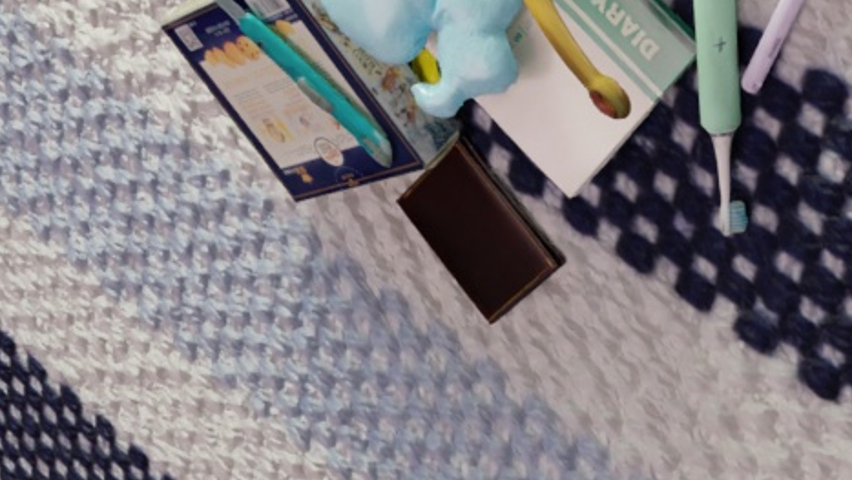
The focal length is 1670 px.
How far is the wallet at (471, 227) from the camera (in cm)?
125.6
